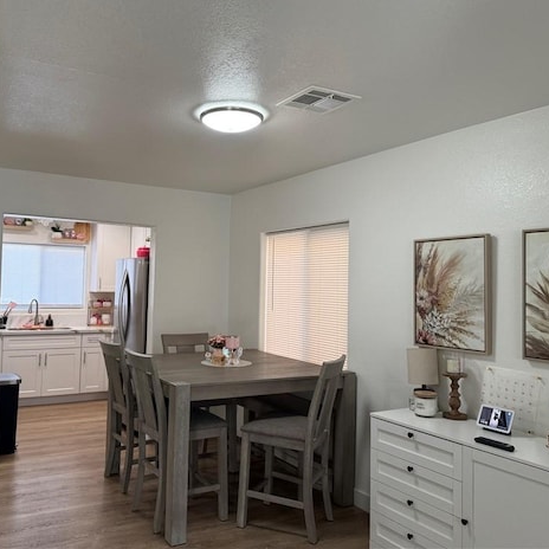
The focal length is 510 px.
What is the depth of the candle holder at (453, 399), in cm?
285.9
